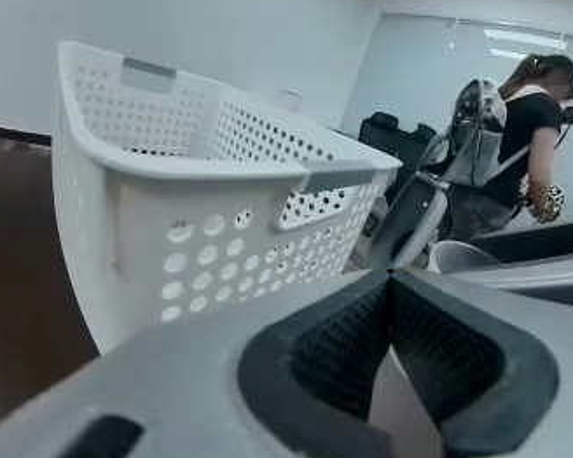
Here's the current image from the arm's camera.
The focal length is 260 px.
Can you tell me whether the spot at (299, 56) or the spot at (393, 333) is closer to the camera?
The spot at (393, 333).

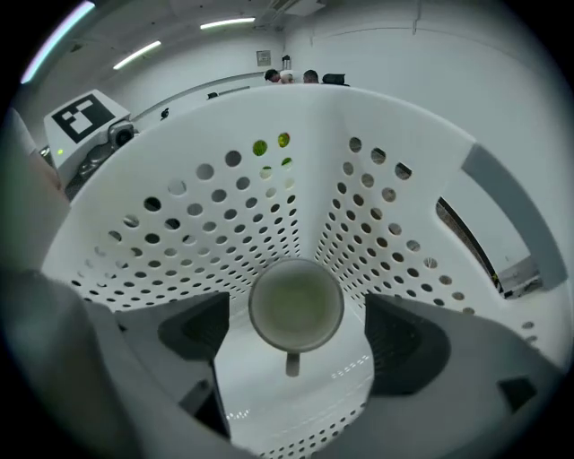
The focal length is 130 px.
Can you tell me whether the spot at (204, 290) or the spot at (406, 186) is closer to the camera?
The spot at (406, 186).

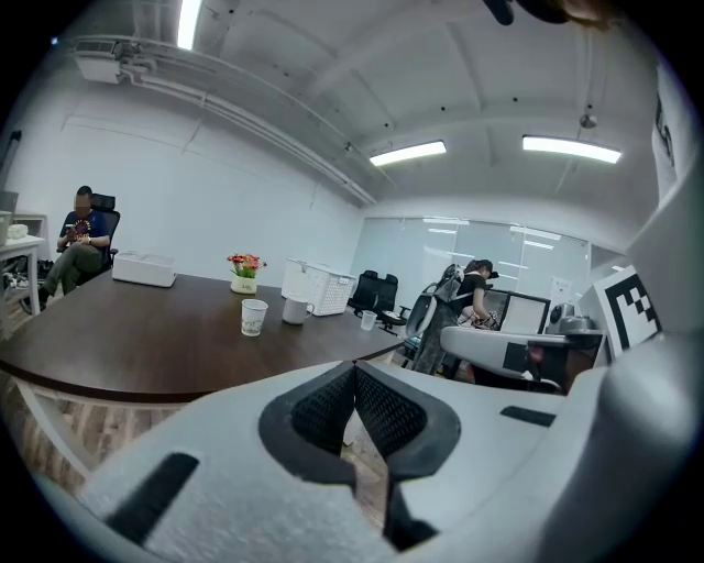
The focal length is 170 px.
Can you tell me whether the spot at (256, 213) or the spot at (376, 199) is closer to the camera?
The spot at (256, 213).

